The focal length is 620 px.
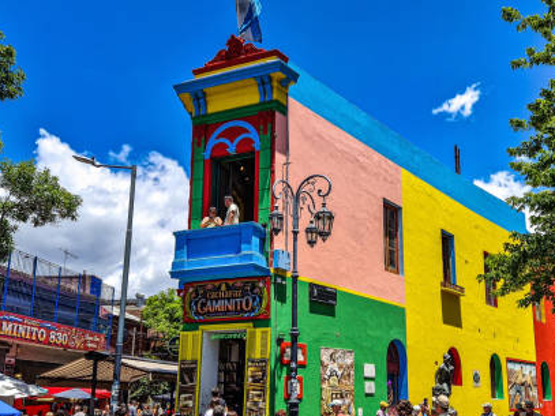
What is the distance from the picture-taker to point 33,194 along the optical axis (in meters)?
15.2

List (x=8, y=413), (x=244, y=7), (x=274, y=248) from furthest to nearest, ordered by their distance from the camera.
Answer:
1. (x=244, y=7)
2. (x=274, y=248)
3. (x=8, y=413)

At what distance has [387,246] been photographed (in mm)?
19340

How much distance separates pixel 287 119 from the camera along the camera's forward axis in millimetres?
15959

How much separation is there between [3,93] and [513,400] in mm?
21109

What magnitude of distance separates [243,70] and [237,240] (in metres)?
4.32

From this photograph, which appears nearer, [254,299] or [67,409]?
[254,299]

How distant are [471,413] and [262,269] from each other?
11489 mm

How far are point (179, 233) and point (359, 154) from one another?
6.00 metres

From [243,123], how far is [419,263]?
7.97 metres

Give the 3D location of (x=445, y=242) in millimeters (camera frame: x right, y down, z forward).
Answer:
(6203, 1258, 22652)

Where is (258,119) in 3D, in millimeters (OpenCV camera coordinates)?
(-466, -2228, 15865)

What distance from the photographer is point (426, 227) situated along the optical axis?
21.0 meters

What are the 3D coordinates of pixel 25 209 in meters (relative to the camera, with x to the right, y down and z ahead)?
(-5.93, 0.04, 15.26)

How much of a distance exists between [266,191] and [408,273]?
6599mm

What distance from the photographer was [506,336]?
82.8ft

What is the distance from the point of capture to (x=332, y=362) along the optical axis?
51.0ft

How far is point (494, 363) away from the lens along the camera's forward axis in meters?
24.2

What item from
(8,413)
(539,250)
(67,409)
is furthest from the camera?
(67,409)

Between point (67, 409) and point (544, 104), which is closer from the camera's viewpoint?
point (544, 104)

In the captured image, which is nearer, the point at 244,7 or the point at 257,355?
the point at 257,355

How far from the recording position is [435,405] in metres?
9.13

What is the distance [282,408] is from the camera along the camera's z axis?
45.2 ft
